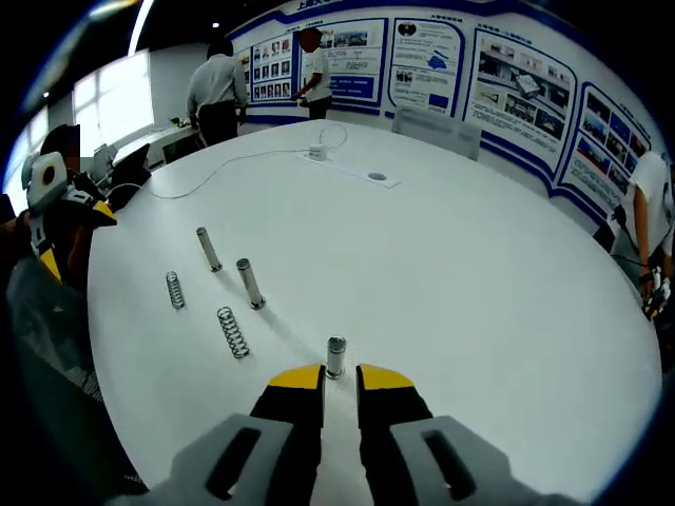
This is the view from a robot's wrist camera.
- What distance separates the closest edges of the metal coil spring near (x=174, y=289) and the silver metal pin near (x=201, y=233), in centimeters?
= 4.5
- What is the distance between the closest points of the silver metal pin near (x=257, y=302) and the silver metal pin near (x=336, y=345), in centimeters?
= 8.9
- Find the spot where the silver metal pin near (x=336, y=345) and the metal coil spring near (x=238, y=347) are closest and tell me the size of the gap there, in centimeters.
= 7.1
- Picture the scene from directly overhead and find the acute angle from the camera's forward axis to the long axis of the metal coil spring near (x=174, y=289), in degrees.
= 44
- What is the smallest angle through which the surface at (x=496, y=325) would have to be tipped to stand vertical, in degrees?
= 90
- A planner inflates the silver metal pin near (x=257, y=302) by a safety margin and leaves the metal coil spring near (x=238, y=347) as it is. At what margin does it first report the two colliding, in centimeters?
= 1.9
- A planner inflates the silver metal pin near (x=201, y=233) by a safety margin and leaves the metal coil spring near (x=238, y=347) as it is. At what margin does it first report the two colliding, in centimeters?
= 5.9
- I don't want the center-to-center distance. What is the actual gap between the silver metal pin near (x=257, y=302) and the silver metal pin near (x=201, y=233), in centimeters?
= 7.0
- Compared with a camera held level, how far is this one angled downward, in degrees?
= 42
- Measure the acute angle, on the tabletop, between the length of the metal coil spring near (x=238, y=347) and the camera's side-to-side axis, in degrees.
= 55
